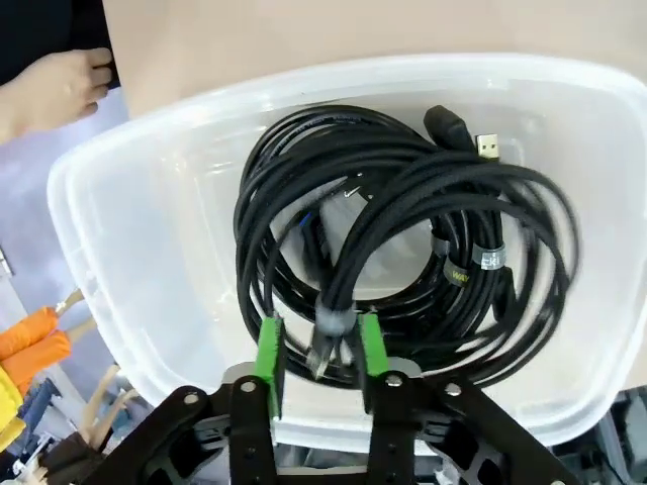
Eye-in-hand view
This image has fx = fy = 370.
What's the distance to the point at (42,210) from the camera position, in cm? 164 cm.
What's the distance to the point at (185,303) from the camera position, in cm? 30 cm.
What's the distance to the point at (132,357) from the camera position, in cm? 24 cm.
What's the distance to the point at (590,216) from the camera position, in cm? 22 cm.
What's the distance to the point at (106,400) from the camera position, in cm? 221 cm.
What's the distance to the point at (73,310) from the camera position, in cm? 179 cm.
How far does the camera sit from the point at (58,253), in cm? 175 cm.
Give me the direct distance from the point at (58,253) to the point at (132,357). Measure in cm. 207 cm.
